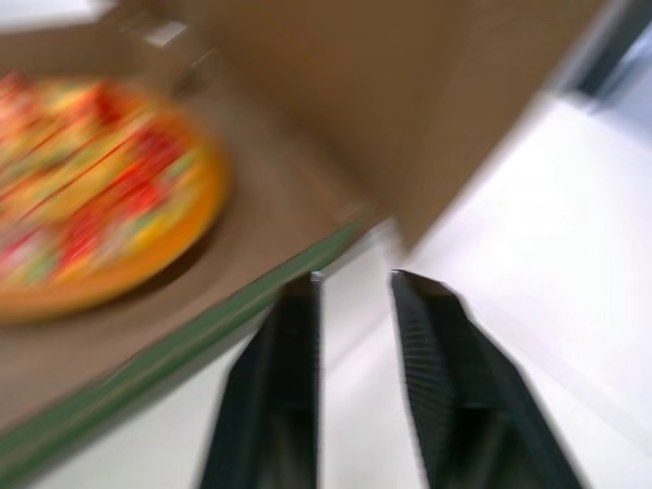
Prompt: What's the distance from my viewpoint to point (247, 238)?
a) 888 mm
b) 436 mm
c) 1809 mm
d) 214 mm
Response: d

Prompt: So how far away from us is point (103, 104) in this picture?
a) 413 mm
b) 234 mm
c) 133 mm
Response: b

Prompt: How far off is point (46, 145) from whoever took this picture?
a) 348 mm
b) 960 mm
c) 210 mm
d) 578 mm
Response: c

